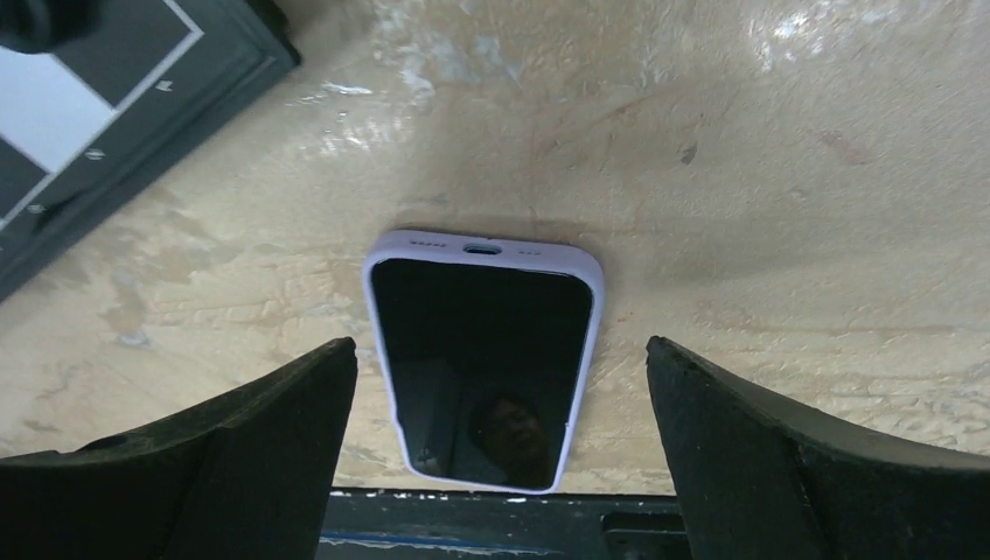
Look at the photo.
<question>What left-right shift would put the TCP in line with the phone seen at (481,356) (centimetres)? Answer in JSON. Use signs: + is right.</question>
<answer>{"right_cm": -0.6}</answer>
